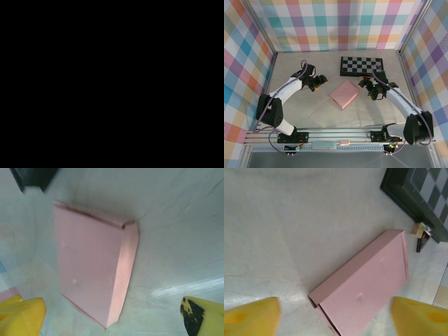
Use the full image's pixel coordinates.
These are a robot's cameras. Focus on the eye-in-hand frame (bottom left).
(1) In this image, is the paper box @ (91, 269) less than 0.17 meters from the tips of the fingers? Yes or no?
Solution: yes
